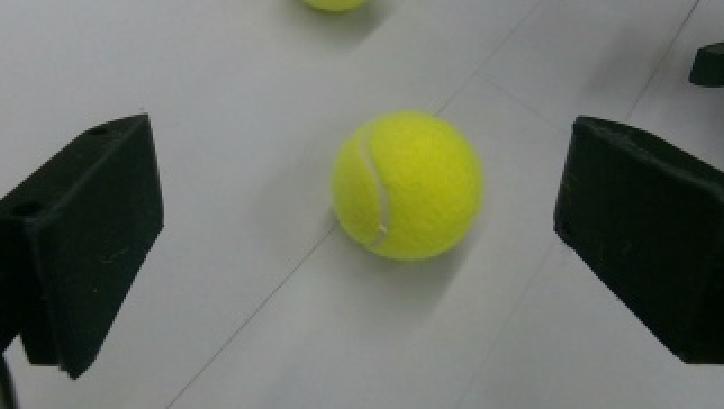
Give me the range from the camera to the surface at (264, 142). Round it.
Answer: 0.26 m
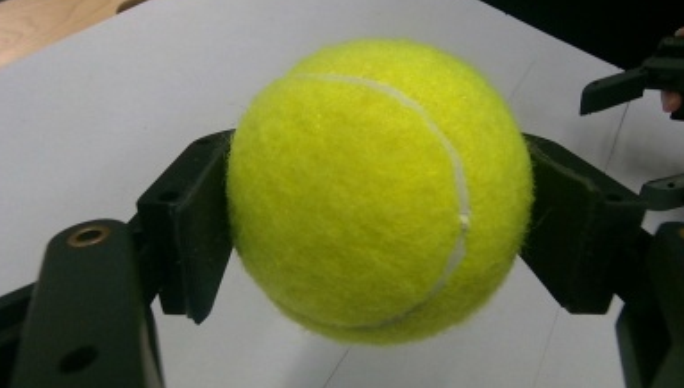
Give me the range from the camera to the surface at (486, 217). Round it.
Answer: 0.08 m
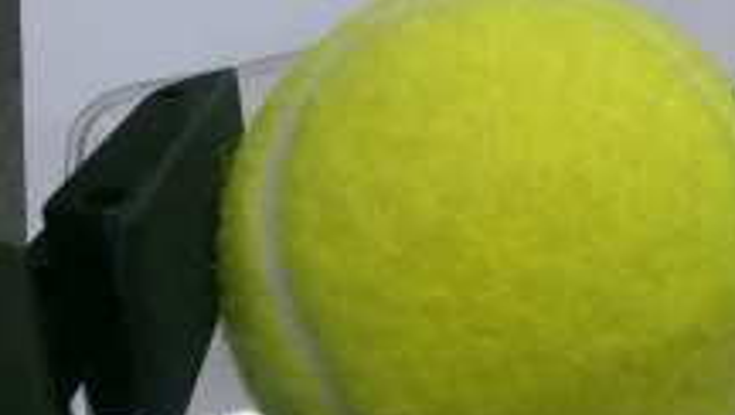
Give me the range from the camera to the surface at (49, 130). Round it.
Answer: 0.24 m
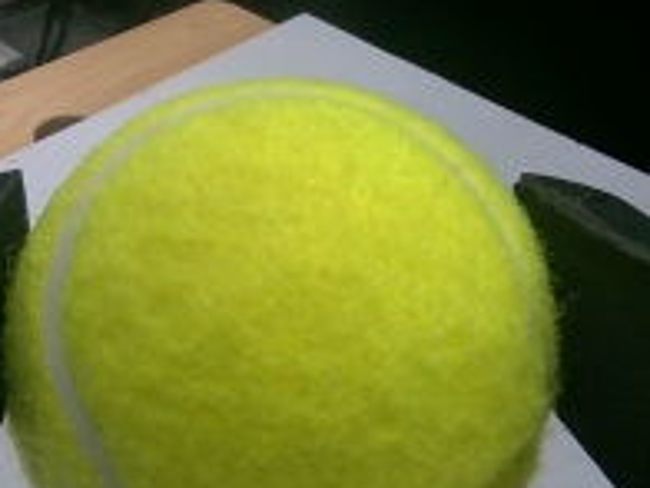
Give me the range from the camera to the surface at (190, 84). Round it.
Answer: 0.52 m
